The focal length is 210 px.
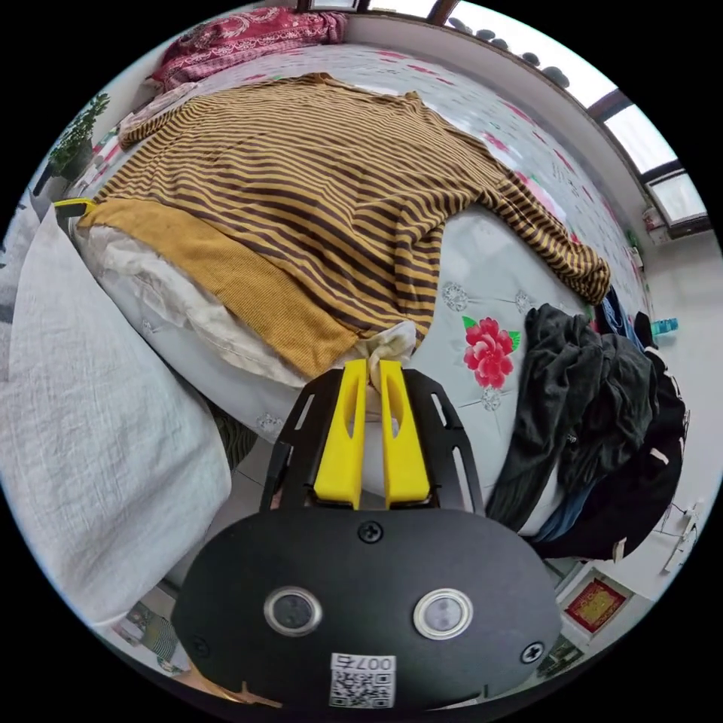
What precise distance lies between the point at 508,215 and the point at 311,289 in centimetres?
27.3

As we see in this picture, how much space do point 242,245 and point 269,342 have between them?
81 millimetres

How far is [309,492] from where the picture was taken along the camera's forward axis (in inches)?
2.31

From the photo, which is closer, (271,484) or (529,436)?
(271,484)

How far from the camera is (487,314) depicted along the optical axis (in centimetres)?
19.0

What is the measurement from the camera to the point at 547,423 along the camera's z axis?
0.534ft

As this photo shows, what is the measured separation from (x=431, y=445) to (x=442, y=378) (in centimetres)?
11.7

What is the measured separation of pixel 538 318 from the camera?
0.618 ft

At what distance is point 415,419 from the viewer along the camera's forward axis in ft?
0.271

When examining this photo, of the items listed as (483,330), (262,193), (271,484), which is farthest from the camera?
(483,330)

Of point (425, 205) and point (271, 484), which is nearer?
point (271, 484)

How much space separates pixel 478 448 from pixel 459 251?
19.9cm

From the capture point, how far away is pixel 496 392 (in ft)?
0.617

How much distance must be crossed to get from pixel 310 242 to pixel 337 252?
2.3 centimetres

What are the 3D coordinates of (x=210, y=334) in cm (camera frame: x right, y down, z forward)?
(-10.9, -2.4, 12.8)

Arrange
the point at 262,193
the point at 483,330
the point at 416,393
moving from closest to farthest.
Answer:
the point at 416,393, the point at 262,193, the point at 483,330

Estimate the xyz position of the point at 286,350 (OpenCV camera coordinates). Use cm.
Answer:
(-5.2, -1.2, 13.9)

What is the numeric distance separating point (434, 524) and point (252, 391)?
0.151m

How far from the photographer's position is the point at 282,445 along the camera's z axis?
7.2 centimetres

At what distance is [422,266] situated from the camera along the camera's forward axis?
0.547 feet

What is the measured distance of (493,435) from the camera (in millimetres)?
185

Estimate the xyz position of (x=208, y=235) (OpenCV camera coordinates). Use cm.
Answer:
(-12.8, -11.1, 12.8)

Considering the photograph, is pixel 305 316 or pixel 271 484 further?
pixel 305 316
